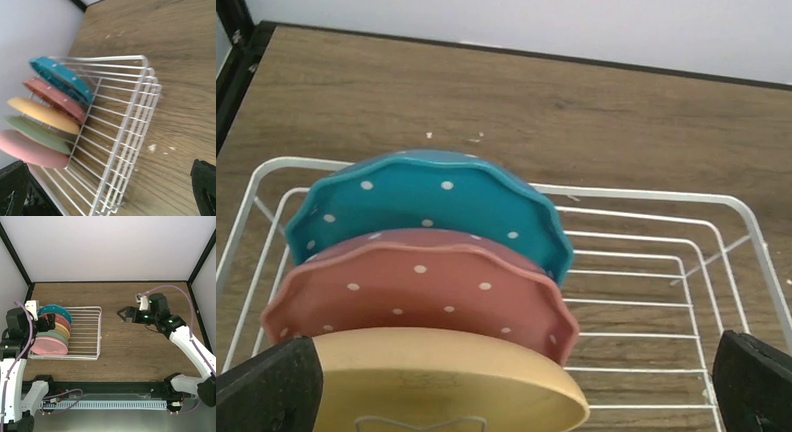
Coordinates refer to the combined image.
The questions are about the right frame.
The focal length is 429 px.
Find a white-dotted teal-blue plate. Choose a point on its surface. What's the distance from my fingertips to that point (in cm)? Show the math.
Where the fingertips would meet: pixel (517, 360), depth: about 9.5 cm
White-dotted teal-blue plate: pixel (423, 201), depth: about 27.9 cm
Forward = object depth - fingertip depth = 27.9 - 9.5 = 18.4 cm
Right of the fingertips: about -6.0 cm
Down from the fingertips: about -3.7 cm
Distance = sqrt(forward^2 + right^2 + down^2) = sqrt(18.4^2 + (-6.0)^2 + (-3.7)^2) = 19.7 cm
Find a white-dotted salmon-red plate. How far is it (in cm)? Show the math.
Location: (418, 282)
Edge pixels: (283, 280), (562, 302)
Span in the image = sqrt((562 - 283)^2 + (302 - 280)^2) = 280 px
Actual span: about 15.4 cm
Distance from the camera = focal length * actual span / span in the image = 429 * 15.4 / 280 = 23.6 cm
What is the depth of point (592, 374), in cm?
38.5
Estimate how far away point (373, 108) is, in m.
0.51
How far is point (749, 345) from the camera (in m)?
0.08
